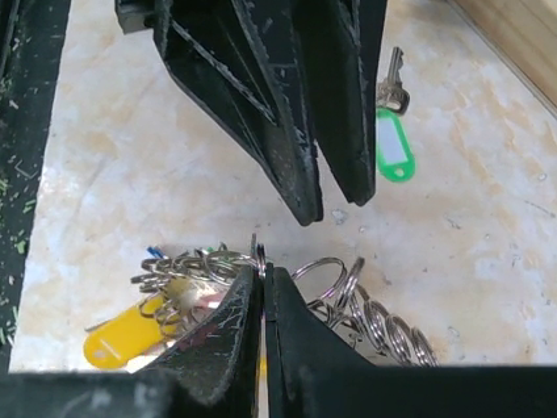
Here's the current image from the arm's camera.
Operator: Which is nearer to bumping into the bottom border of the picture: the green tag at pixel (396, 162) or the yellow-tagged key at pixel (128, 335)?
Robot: the yellow-tagged key
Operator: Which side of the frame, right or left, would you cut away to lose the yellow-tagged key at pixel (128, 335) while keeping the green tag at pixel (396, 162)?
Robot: left
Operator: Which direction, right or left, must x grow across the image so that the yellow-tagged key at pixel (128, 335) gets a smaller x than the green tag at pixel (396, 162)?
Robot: right
